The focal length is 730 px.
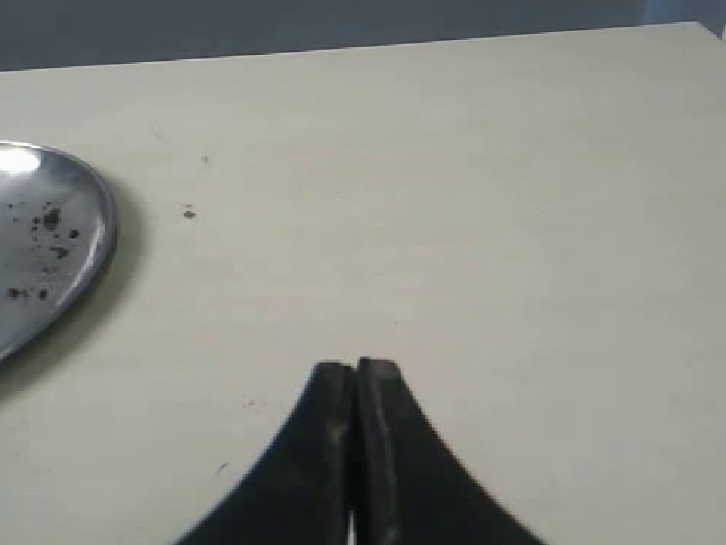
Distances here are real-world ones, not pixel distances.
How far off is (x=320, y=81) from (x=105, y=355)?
32.2 cm

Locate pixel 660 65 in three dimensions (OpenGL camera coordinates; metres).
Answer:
(0.247, 0.172, -0.600)

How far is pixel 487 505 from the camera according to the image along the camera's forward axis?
0.079 meters

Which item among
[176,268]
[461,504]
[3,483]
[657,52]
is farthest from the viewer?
[657,52]

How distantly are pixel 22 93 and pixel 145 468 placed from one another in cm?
41.7

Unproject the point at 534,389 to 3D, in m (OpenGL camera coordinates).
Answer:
(0.080, -0.054, -0.344)

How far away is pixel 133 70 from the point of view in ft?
2.085

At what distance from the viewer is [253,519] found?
75 millimetres

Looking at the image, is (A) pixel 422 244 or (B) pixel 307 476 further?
(A) pixel 422 244

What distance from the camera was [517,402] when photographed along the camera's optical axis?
0.338 meters

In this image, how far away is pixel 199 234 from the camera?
44.9 cm

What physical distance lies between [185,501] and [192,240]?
17.9 centimetres

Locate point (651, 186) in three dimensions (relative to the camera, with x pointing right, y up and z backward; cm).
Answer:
(18.4, 5.5, -46.4)

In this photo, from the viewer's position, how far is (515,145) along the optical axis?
0.512 m

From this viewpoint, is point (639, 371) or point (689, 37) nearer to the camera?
point (639, 371)

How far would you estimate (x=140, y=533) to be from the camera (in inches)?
11.74

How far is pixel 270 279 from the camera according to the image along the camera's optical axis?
41.2cm

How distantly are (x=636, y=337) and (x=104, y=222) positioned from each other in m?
0.310

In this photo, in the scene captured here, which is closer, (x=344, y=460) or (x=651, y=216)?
(x=344, y=460)

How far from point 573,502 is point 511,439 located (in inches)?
1.43

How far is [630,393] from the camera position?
338mm

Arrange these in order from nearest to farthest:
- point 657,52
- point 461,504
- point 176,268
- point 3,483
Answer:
1. point 461,504
2. point 3,483
3. point 176,268
4. point 657,52

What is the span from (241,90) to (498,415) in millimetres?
377
